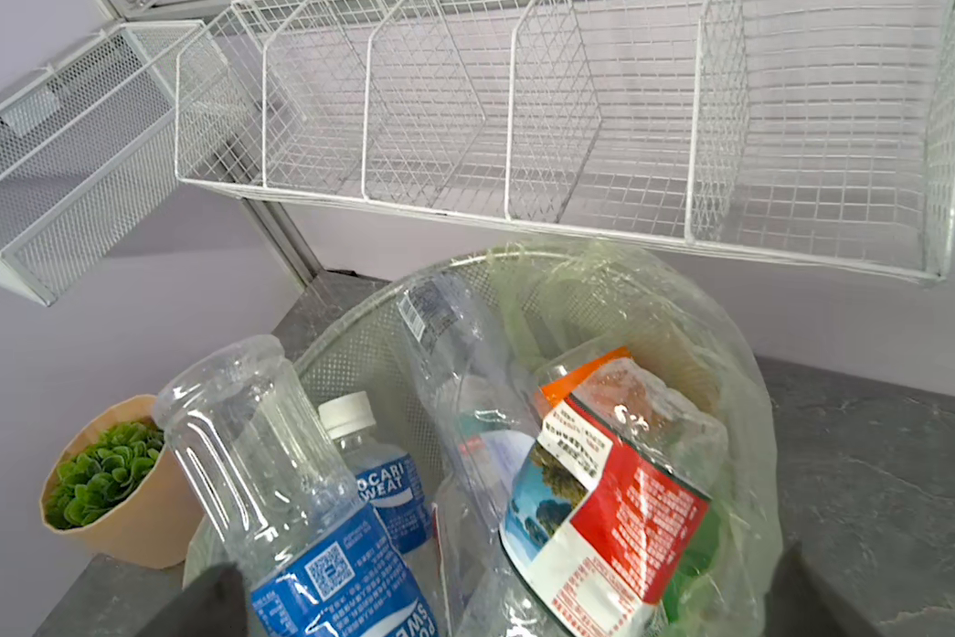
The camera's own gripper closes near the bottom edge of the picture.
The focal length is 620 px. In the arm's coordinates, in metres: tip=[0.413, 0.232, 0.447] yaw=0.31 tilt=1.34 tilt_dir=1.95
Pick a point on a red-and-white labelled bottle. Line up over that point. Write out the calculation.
Red-and-white labelled bottle: pixel (600, 527)
Spot straight below the gripper: below the image
Offset right in the image ≈ 0.000 m
Offset up in the image ≈ 0.070 m
Image right, in the arm's axes = (cos(yaw), sin(yaw)) = (cos(0.31), sin(0.31)) = (0.952, 0.305)
Image up, in the arm's axes = (-sin(yaw), cos(yaw)) = (-0.305, 0.952)
Move = offset right × image right + offset up × image up = 0.000 × (0.952, 0.305) + 0.070 × (-0.305, 0.952) = (-0.021, 0.067) m
New position = tip + move = (0.413, 0.232) + (-0.021, 0.067) = (0.392, 0.299) m
Length of the move = √((-0.021)² + 0.067²) = 0.070 m
Already lined up (within 0.02 m)? 0.070 ≥ 0.02, so no
